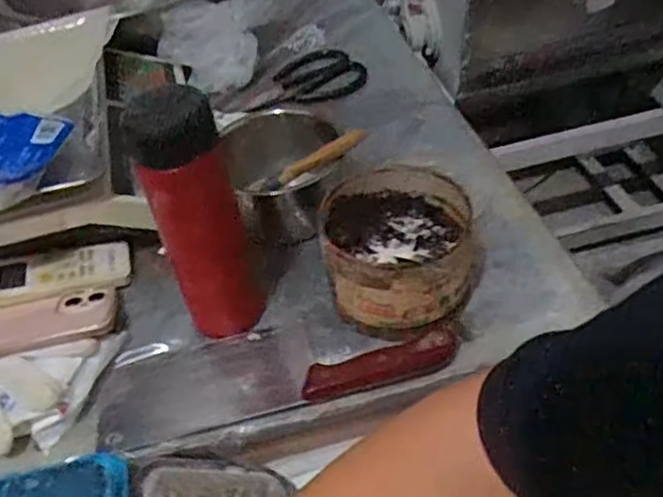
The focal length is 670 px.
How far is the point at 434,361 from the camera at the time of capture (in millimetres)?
521

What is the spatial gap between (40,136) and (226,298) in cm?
24.0

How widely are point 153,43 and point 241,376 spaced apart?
1.687ft

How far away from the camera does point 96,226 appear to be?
62.5 centimetres

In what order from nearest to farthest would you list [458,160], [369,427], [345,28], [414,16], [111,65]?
1. [369,427]
2. [458,160]
3. [111,65]
4. [345,28]
5. [414,16]

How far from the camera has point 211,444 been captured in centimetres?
50.9

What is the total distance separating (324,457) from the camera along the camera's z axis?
55.3 centimetres

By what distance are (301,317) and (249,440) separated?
0.377 ft

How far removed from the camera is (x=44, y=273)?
2.019 ft

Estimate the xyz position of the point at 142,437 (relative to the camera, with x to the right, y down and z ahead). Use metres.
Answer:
(-0.146, 0.146, 0.512)

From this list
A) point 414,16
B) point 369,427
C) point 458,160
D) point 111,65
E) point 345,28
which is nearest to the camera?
point 369,427

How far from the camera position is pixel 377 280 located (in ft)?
1.67

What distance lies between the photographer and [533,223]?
25.63 inches

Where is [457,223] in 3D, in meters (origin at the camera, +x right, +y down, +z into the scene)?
(0.105, -0.021, 0.571)

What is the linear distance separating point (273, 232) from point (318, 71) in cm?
35.1

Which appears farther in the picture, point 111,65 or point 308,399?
point 111,65

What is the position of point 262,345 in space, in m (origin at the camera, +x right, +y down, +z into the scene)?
(-0.058, 0.081, 0.559)

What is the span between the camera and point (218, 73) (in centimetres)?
89.2

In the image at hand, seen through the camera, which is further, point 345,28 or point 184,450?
point 345,28

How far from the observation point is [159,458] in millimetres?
497

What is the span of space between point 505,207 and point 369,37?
35.5cm

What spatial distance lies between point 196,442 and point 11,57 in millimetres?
544

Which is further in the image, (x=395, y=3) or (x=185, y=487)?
(x=395, y=3)
